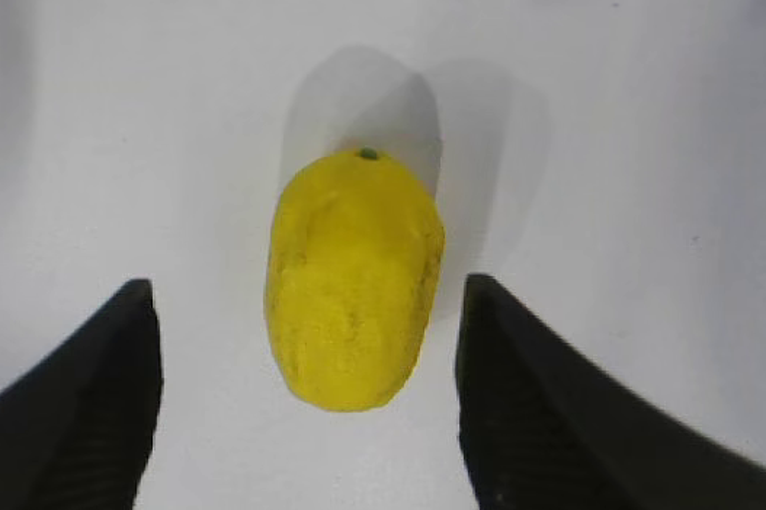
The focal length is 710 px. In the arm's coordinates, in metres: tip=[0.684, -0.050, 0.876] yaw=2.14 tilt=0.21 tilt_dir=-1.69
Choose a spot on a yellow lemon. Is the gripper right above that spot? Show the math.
Yellow lemon: at (356, 231)
Going straight down, the gripper lands at: (331, 233)
Offset right in the picture ≈ 0.006 m
Offset up in the picture ≈ 0.001 m
Picture right, in the arm's axes = (cos(yaw), sin(yaw)) = (cos(2.14), sin(2.14)) = (-0.539, 0.842)
Picture up, in the arm's axes = (-sin(yaw), cos(yaw)) = (-0.842, -0.539)
Move = offset right · picture right + offset up · picture up = 0.006 · (-0.539, 0.842) + 0.001 · (-0.842, -0.539) = (-0.004, 0.005) m
Target = tip + move = (0.684, -0.050) + (-0.004, 0.005) = (0.680, -0.045) m
Distance to move = √((-0.004)² + 0.005²) = 0.006 m
Lined up (within 0.02 m)? 0.006 < 0.02, so yes
